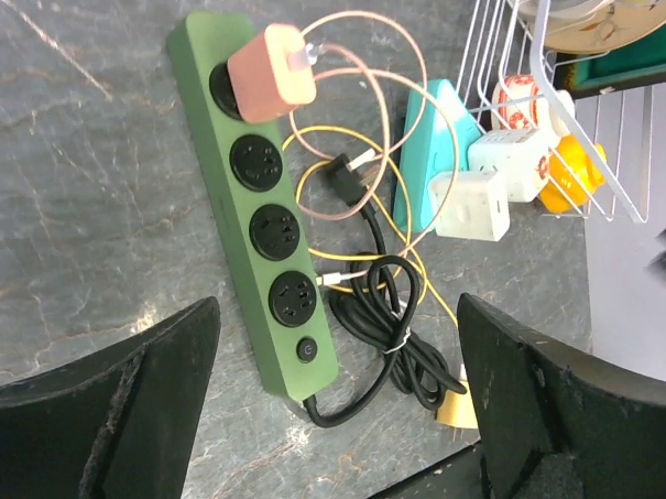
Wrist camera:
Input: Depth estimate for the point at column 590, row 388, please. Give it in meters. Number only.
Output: 0.071
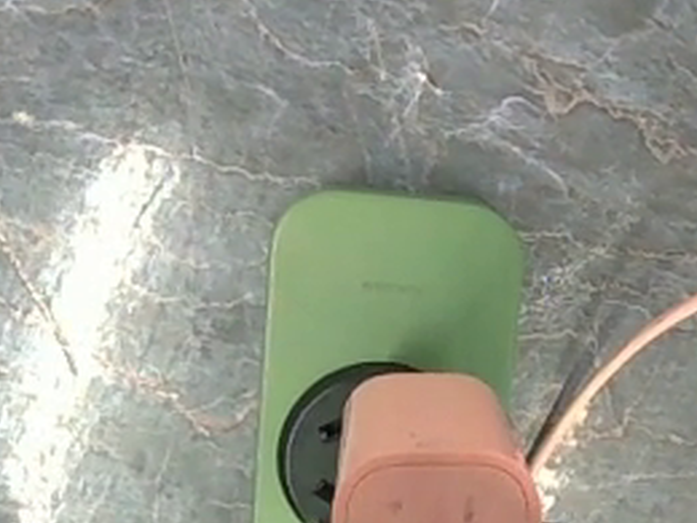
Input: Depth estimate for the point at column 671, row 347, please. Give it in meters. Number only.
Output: 0.215
